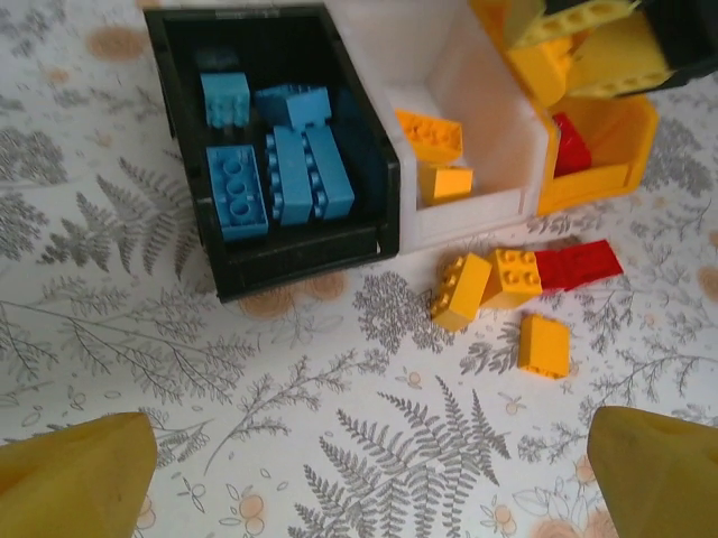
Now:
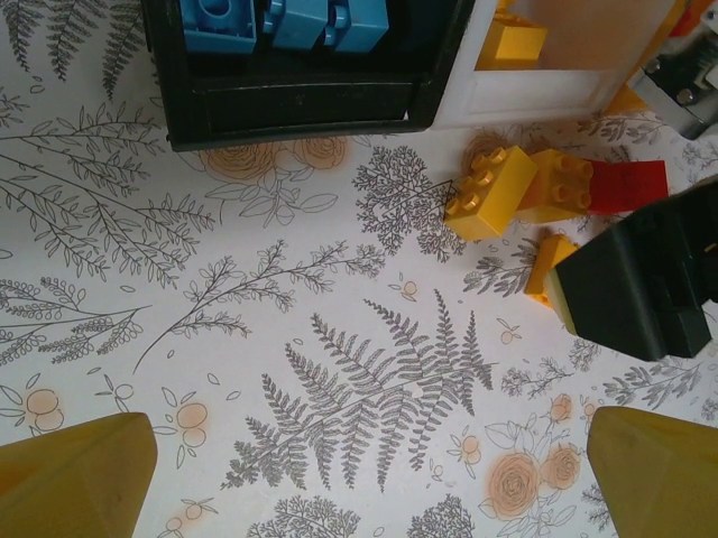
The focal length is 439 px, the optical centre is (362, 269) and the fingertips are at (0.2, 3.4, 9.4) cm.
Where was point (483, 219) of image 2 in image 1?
[455, 311]
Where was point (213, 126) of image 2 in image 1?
[246, 283]
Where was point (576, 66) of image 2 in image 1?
[501, 189]
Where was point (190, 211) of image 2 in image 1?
[236, 345]
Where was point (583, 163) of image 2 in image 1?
[529, 253]
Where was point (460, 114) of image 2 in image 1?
[418, 240]
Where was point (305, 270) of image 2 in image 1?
[326, 376]
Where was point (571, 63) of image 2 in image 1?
[501, 187]
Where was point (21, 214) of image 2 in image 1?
[126, 365]
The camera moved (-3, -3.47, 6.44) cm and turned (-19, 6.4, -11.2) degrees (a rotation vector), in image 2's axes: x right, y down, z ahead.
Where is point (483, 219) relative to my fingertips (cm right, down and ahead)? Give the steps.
Same point in image 1: (455, 311)
Lens distortion: small
Without the rotation = (455, 311) rotated by (19, -6.4, 11.2) degrees = (410, 177)
Parallax in x = 410 - 483 = -73 px
Pixels from centre = 410 - 362 = 48 px
Depth = (focal length · move right - pixels from centre · move ahead) / parallax = (439 · (-3) - 48 · 6.44) / (-73) = (-1317 - 309.12) / (-73) = -1626.12 / (-73) = 22.3 cm
Right of the camera = (x - centre x) · depth / focal length = (483 - 362) · 22.3 / 439 = 6.1 cm
Down from the camera = (y - centre y) · depth / focal length = (219 - 269) · 22.3 / 439 = -2.5 cm
From the fingertips = (right, down, depth) - fingertips = (6.1, -2.5, 22.3) - (0.2, 3.4, 9.4) = (5.9, -5.9, 12.9) cm
Would the fingertips close on that exact spot? no
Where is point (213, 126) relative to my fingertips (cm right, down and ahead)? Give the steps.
Same point in image 1: (246, 283)
Lens distortion: small, but the point shifts too little to triangulate reliably
Depth by eye ≈ 16.9 cm
Right of the camera = (x - centre x) · depth / focal length = (213 - 362) · 16.9 / 439 = -5.7 cm
Down from the camera = (y - centre y) · depth / focal length = (126 - 269) · 16.9 / 439 = -5.5 cm
From the fingertips = (right, down, depth) - fingertips = (-5.7, -5.5, 16.9) - (0.2, 3.4, 9.4) = (-5.9, -8.9, 7.5) cm
Would the fingertips close on that exact spot? no
